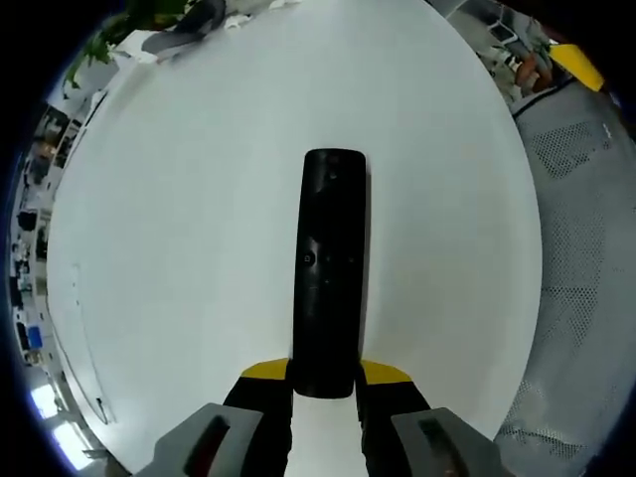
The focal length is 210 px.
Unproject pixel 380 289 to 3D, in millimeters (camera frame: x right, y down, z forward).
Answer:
(30, 20, 123)

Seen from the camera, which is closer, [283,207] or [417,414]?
[417,414]

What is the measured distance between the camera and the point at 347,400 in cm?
12.0

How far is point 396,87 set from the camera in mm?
129

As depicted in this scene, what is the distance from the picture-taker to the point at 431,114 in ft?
0.41

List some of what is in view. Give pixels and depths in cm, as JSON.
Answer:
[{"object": "long black remote control", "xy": [330, 271], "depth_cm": 10.8}, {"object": "white table", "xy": [180, 218], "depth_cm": 13.0}]

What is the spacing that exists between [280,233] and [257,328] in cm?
6.3

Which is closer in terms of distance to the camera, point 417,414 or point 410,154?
point 417,414

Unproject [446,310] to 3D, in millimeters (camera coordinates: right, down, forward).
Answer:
(77, 36, 120)

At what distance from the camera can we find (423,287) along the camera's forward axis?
122mm

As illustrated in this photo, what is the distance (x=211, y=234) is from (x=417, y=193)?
0.466 ft

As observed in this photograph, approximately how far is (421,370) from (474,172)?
15.0 cm

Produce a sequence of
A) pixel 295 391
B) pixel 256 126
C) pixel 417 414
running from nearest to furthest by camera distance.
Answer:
pixel 417 414 < pixel 295 391 < pixel 256 126

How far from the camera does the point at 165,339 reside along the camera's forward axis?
12.7 centimetres

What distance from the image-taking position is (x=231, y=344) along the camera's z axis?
12.5 centimetres

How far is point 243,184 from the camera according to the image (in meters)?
0.13

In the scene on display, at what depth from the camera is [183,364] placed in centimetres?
12.5

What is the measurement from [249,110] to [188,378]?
0.23 meters
